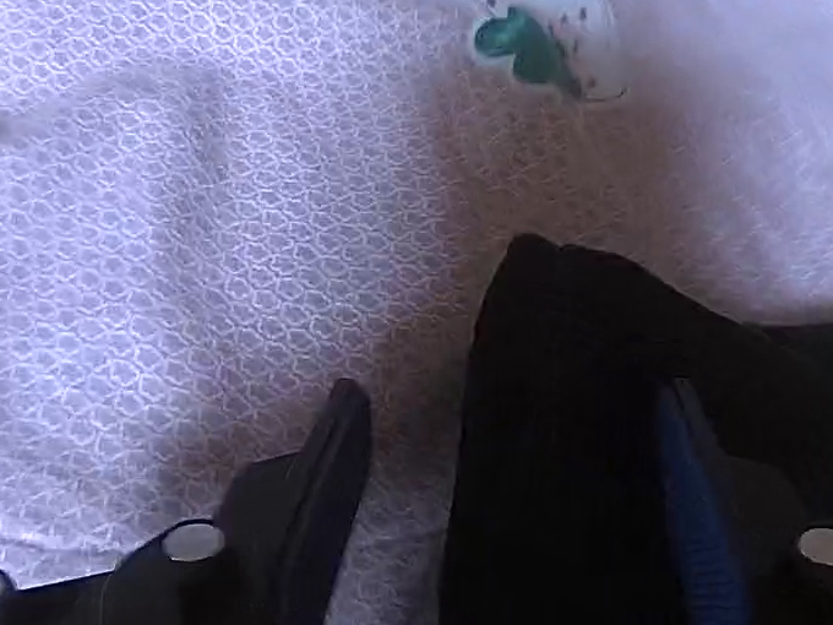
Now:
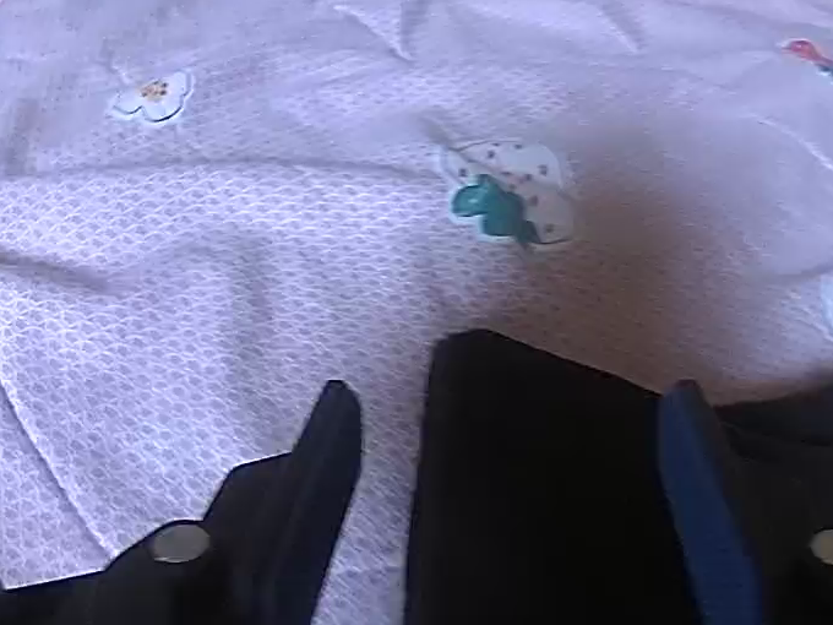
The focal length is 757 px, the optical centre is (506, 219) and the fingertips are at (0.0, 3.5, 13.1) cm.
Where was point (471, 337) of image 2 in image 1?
[515, 256]
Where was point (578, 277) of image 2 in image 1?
[631, 146]
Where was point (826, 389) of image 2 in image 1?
out of view
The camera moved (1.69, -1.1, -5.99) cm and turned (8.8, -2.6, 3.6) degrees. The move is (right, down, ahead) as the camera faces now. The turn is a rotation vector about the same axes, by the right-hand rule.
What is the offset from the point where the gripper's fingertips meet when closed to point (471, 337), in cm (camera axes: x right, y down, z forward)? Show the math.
Same point in image 1: (515, 256)
Lens distortion: small
With the camera's turn undone = (515, 256) rotated by (-8.8, 2.6, -3.6) degrees = (556, 373)
Parallax in x = 556 - 471 = 85 px
Pixels from centre = 556 - 506 = 50 px
Depth = (focal length * move right - pixels from centre * move ahead) / parallax = (757 * 1.69 - 50 * (-5.99)) / 85 = (1279.33 - (-299.5)) / 85 = 1578.83 / 85 = 18.6 cm
Right of the camera = (x - centre x) * depth / focal length = (471 - 506) * 18.6 / 757 = -0.9 cm
Down from the camera = (y - centre y) * depth / focal length = (337 - 219) * 18.6 / 757 = 2.9 cm
From the fingertips = (right, down, depth) - fingertips = (-0.9, 2.9, 18.6) - (0.0, 3.5, 13.1) = (-0.9, -0.6, 5.5) cm
Between the fingers? no
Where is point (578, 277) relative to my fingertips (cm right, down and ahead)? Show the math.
Same point in image 1: (631, 146)
Lens distortion: small
With the camera's turn undone = (631, 146) rotated by (-8.8, 2.6, -3.6) degrees = (665, 254)
Parallax in x = 665 - 578 = 87 px
Pixels from centre = 665 - 506 = 159 px
Depth = (focal length * move right - pixels from centre * move ahead) / parallax = (757 * 1.69 - 159 * (-5.99)) / 87 = (1279.33 - (-952.41)) / 87 = 2231.74 / 87 = 25.7 cm
Right of the camera = (x - centre x) * depth / focal length = (578 - 506) * 25.7 / 757 = 2.4 cm
Down from the camera = (y - centre y) * depth / focal length = (277 - 219) * 25.7 / 757 = 2.0 cm
From the fingertips = (right, down, depth) - fingertips = (2.4, 2.0, 25.7) - (0.0, 3.5, 13.1) = (2.4, -1.5, 12.6) cm
Between the fingers? no
